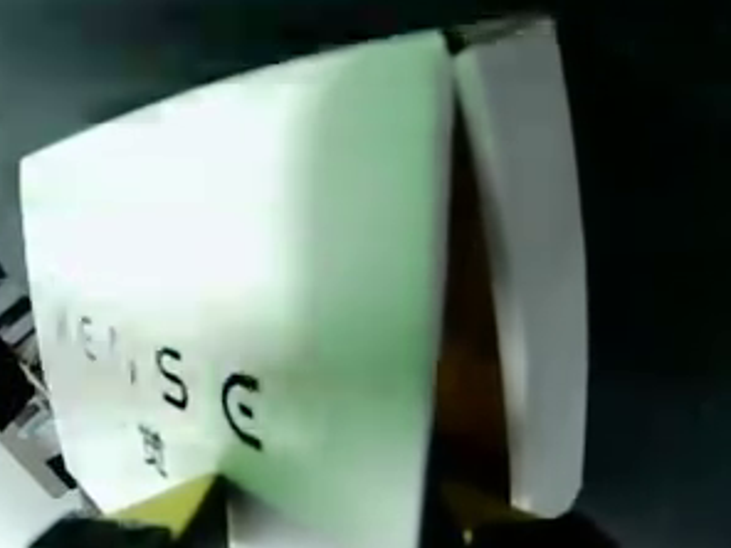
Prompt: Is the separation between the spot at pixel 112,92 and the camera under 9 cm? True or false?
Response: false

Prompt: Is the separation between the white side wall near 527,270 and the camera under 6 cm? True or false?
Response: false

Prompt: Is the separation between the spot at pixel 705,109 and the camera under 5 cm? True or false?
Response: false

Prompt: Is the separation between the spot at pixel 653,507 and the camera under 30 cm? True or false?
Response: true

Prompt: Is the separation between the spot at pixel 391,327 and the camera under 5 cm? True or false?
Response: false

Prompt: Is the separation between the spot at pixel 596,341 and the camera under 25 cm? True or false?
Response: true

